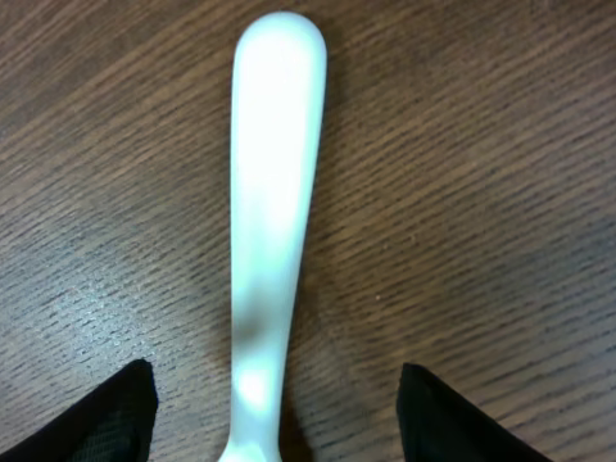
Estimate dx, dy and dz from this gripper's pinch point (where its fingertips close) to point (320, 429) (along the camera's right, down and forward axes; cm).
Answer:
(1.1, 1.7, 1.3)

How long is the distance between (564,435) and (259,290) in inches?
3.09

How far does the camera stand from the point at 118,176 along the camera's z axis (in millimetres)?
111

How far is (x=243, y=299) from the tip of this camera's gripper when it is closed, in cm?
2.1

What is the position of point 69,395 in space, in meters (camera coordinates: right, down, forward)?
(-0.070, 0.049, 0.117)

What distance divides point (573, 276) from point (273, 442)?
8.2cm

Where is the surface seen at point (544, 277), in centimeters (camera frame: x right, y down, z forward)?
(5.4, 1.1, 9.9)

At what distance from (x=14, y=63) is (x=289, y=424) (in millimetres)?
127

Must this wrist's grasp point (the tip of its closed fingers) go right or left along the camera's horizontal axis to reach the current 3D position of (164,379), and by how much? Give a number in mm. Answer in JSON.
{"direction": "left", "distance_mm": 32}

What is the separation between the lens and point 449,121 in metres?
0.10

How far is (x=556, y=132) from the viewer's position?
0.319 ft

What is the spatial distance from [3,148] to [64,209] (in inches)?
1.07

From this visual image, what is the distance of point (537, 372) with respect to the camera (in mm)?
101

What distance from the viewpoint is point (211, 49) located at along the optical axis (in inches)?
4.15

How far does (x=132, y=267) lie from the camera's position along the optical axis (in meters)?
0.11

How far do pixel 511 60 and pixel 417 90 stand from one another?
0.83 inches

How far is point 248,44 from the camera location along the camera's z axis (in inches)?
3.62

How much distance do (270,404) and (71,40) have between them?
112 mm

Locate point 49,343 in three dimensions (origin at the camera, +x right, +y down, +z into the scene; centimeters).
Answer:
(-7.6, 3.3, 11.6)

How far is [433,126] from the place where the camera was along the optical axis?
0.329 feet

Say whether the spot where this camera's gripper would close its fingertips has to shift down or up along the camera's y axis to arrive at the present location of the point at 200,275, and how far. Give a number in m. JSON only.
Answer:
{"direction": "up", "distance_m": 0.023}

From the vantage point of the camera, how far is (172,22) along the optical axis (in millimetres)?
106
